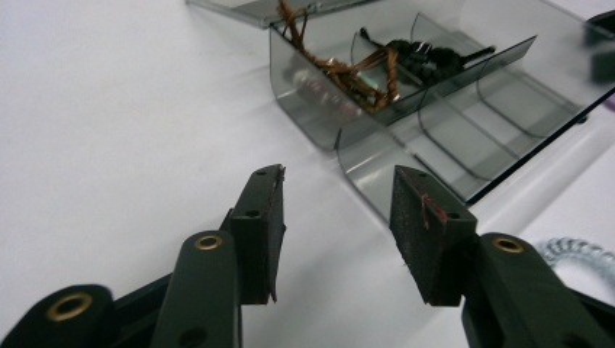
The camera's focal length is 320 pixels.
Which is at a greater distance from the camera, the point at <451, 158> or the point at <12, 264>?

point at <451, 158>

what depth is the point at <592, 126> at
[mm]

207

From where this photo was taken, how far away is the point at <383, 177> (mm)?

132

